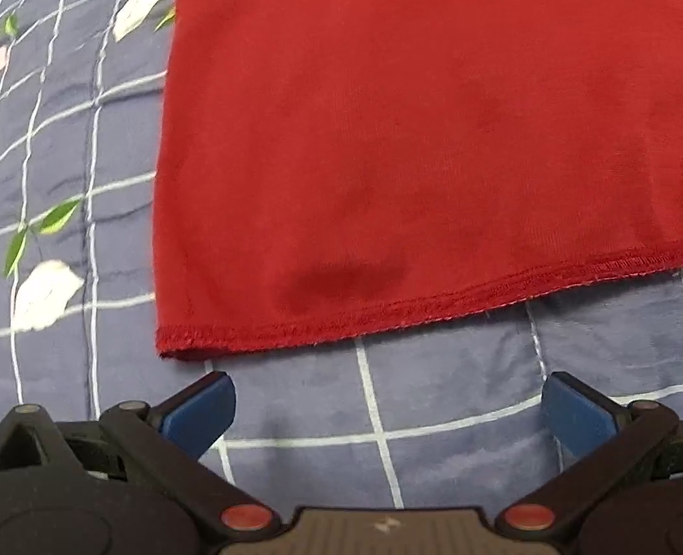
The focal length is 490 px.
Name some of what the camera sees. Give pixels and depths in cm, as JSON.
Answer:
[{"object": "red shirt", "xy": [482, 89], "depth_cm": 18.7}, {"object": "checked quilt", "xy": [27, 123], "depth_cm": 28.6}]

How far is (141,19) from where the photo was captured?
27.0cm

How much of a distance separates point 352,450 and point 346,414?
0.58 inches

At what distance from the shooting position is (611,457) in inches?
2.79

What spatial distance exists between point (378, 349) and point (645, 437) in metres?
0.12

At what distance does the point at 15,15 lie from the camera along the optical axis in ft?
1.13

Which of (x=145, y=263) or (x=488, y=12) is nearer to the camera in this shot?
(x=488, y=12)

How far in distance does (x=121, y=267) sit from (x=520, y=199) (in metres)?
0.19

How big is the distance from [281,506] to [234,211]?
0.13m

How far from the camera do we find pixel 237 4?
236 millimetres

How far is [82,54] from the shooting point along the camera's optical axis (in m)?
0.28

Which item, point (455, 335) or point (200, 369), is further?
point (200, 369)

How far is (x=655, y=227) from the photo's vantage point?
6.26 inches

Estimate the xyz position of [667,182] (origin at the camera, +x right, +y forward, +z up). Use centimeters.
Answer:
(13.1, 15.9, 3.8)

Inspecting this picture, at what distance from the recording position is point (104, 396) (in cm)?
21.9

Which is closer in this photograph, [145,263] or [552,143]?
[552,143]

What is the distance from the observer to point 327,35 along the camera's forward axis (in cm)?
21.3

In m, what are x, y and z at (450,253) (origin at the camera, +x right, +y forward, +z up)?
(0.041, 0.181, 0.009)
